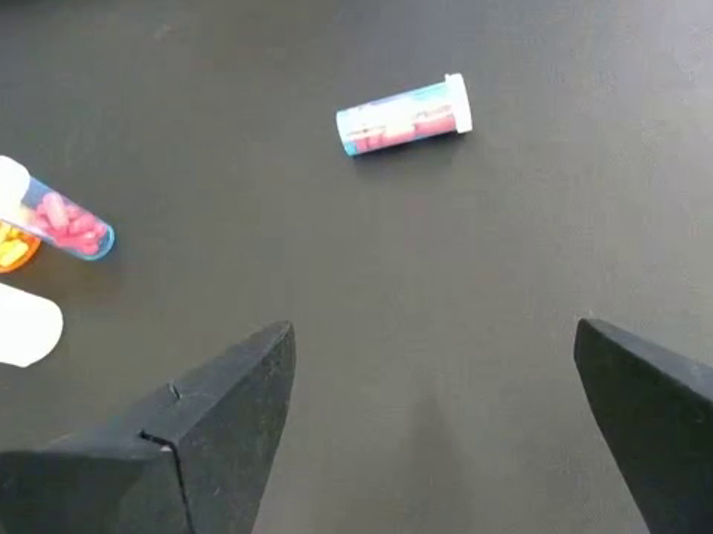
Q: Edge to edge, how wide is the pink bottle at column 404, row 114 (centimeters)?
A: 2.3 centimeters, roughly.
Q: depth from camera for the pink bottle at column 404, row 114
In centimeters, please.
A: I'd say 23.0 centimeters.
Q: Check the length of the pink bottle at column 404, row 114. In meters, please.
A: I'd say 0.063 meters.
